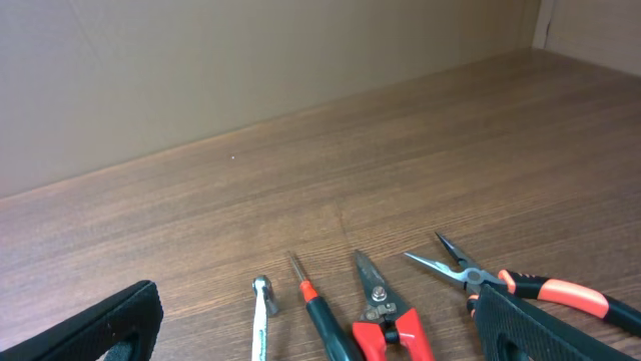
camera-nearest of the spot at (91,110) and the spot at (415,153) = The spot at (415,153)
camera-to-red-and-black screwdriver distance = 27 centimeters
the spot at (619,316) vs the spot at (573,104) closest = The spot at (619,316)
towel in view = No
